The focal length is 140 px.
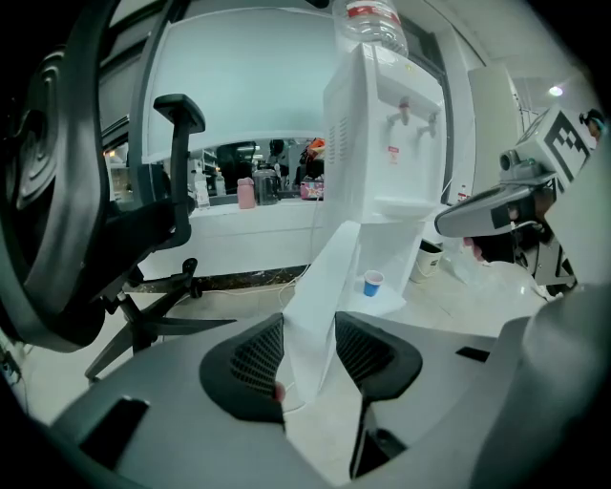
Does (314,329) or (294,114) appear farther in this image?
(294,114)

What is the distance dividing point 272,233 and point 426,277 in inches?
31.77

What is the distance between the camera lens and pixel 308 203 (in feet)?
2.056

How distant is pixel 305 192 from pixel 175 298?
2.456ft

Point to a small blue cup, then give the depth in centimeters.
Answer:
(372, 284), 47.4 centimeters

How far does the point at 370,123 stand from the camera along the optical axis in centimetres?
22.1

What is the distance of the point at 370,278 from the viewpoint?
504 millimetres

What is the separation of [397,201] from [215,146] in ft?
3.279

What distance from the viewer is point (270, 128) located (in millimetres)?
701

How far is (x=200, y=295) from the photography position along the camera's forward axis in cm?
58.7

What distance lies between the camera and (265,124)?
0.685m

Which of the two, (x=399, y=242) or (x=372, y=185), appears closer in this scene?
(x=372, y=185)

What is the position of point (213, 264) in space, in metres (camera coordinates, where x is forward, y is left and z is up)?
(0.584, 0.415, -0.094)

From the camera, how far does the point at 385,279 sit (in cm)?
55.2

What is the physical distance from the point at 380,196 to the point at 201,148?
3.172 ft

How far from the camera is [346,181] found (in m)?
0.348

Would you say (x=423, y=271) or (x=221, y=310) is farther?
(x=423, y=271)

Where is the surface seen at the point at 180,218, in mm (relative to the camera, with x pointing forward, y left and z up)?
(258, 275, 56)

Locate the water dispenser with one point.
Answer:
(382, 142)
